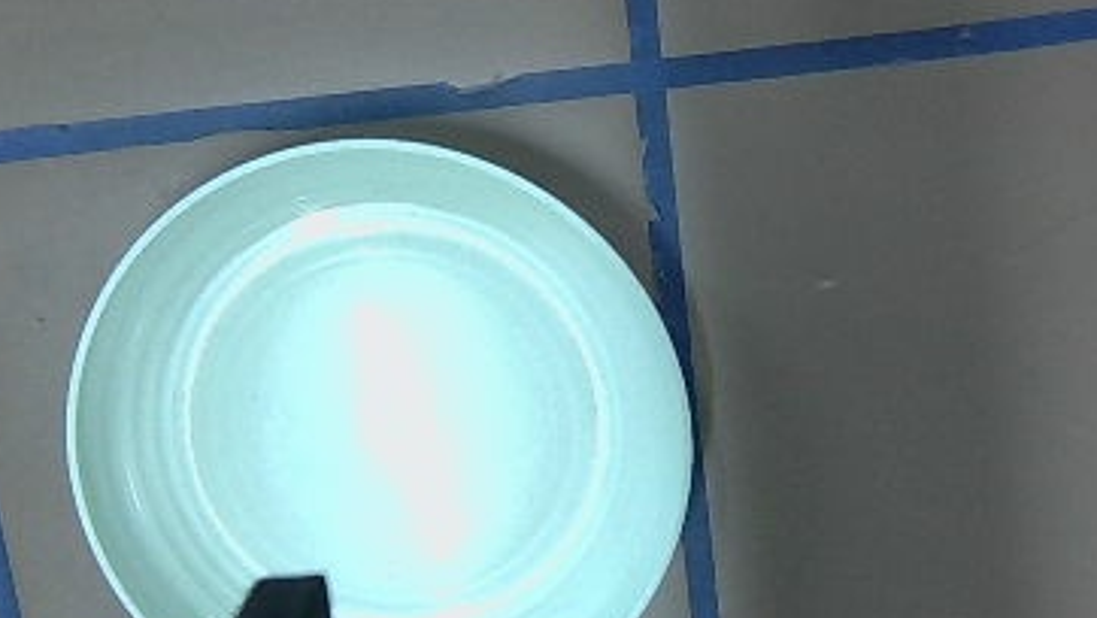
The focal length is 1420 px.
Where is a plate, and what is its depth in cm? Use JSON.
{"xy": [371, 368], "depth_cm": 46.1}
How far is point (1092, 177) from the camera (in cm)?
45.1
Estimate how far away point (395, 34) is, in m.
0.446
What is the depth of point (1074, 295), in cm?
45.9
